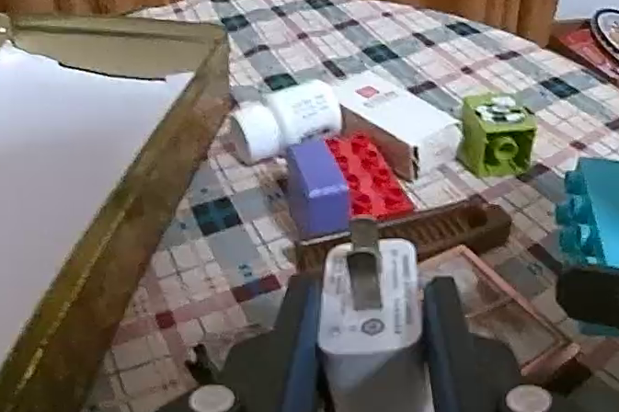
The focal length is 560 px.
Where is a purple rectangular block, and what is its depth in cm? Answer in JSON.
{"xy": [318, 192], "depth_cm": 23.4}
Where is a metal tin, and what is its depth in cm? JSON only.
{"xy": [42, 383], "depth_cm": 15.1}
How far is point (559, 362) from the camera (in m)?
0.20
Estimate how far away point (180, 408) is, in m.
0.07
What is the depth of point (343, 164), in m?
0.28
